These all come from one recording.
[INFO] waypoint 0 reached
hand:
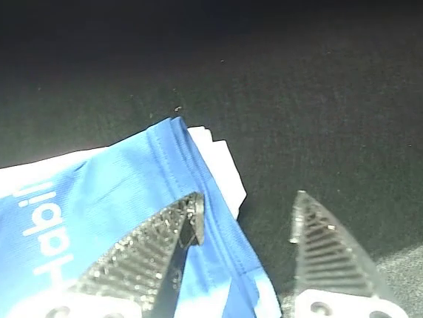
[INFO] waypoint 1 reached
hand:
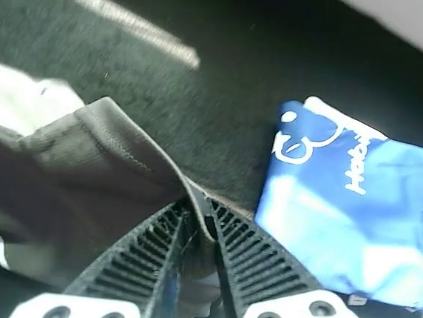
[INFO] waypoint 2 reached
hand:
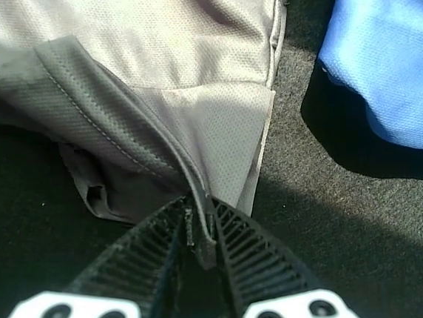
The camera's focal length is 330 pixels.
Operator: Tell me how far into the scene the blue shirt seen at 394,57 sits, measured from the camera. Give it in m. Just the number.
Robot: 0.171
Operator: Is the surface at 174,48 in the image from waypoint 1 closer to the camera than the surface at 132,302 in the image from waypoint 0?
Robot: No
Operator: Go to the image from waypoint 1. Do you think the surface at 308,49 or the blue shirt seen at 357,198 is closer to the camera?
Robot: blue shirt seen at 357,198
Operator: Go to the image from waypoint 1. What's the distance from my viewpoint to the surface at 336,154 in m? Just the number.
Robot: 0.298
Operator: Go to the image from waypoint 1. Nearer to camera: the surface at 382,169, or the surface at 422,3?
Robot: surface at 382,169
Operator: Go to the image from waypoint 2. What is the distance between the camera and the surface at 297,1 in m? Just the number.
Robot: 0.212
